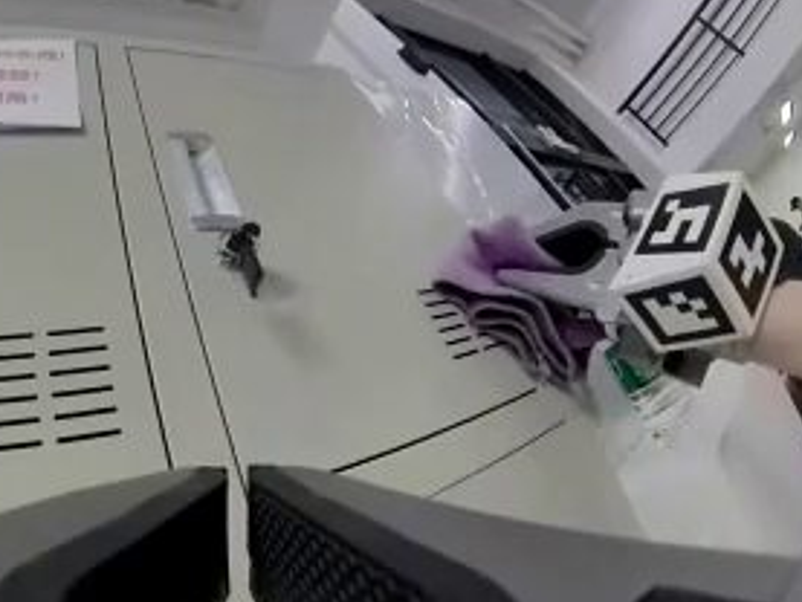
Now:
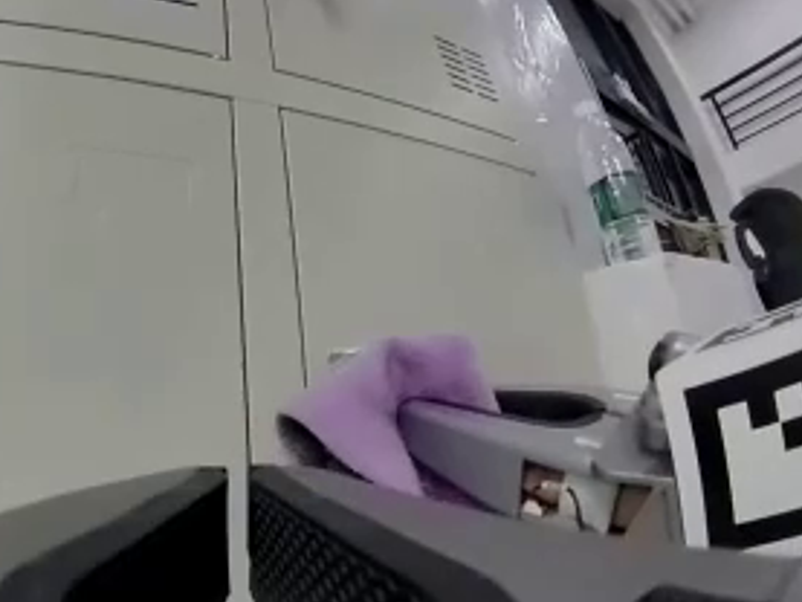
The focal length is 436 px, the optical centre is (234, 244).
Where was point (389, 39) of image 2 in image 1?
[370, 339]
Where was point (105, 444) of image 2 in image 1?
out of view
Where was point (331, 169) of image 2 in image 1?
out of view
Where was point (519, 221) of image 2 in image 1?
[563, 503]
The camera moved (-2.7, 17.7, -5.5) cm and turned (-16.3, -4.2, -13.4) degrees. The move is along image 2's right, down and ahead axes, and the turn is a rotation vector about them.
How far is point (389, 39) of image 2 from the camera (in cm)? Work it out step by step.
Match in image 1: (370, 339)
Lens distortion: too large to triangulate
Estimated depth ≈ 33.5 cm
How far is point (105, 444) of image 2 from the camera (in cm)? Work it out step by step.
Match in image 1: out of view, so can't triangulate
Estimated depth ≈ 16.9 cm
